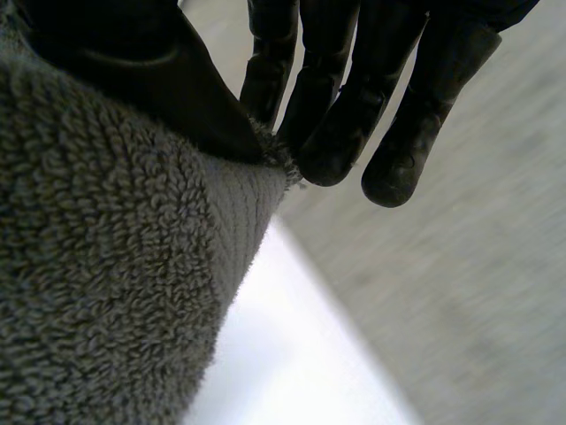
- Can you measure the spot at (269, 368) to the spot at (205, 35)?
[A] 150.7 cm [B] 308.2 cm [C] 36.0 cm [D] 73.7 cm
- D
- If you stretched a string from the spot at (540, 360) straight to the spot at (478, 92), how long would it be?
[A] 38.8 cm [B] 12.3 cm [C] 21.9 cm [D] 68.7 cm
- A
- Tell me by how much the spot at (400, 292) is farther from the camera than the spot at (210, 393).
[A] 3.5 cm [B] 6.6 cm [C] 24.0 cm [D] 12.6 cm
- C
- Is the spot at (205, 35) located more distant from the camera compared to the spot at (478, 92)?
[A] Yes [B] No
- A
